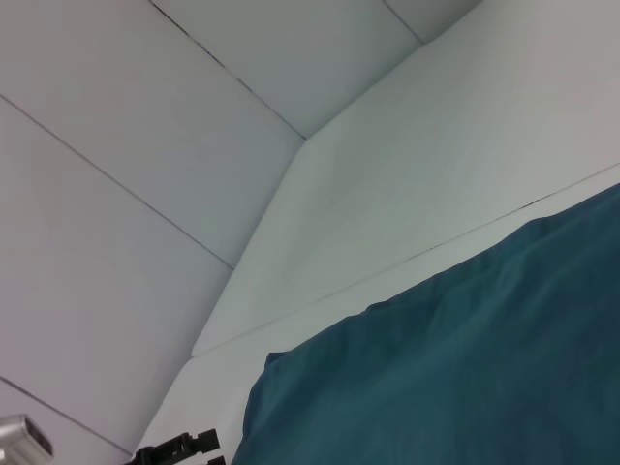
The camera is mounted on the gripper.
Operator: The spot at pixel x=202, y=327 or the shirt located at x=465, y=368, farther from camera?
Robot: The spot at pixel x=202, y=327
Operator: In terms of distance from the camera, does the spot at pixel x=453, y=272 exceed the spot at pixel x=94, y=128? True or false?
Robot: False
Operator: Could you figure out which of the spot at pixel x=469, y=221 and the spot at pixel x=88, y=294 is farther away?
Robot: The spot at pixel x=88, y=294
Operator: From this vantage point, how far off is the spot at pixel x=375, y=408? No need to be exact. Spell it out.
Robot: Nineteen inches
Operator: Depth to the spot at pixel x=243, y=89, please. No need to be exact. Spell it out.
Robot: Fifty inches
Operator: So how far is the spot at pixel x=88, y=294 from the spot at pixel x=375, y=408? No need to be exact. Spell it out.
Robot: Twenty-six inches
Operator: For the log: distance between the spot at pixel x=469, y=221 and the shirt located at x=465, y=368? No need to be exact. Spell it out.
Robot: Seven inches
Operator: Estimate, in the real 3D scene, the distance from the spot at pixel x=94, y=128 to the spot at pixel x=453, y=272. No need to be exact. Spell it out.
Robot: Thirty-one inches
